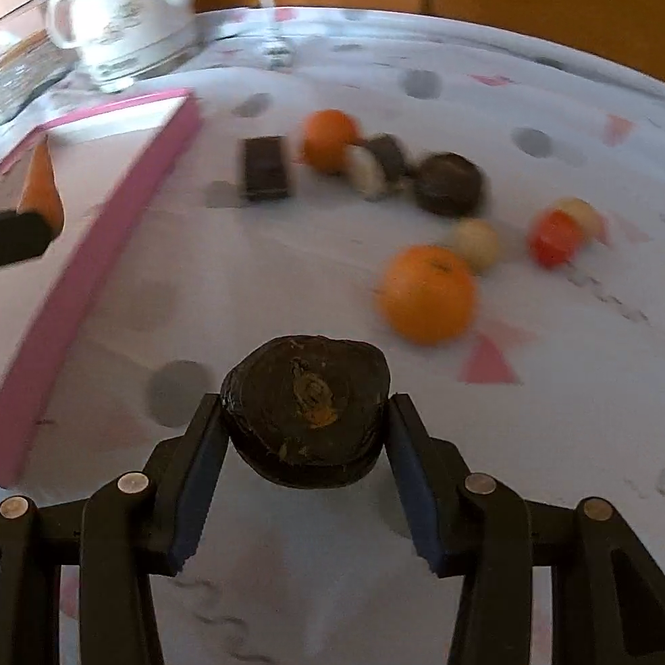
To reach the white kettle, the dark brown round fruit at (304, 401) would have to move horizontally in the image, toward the left.
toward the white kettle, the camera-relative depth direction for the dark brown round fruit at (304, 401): farther
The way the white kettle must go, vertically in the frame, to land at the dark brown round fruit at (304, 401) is down.
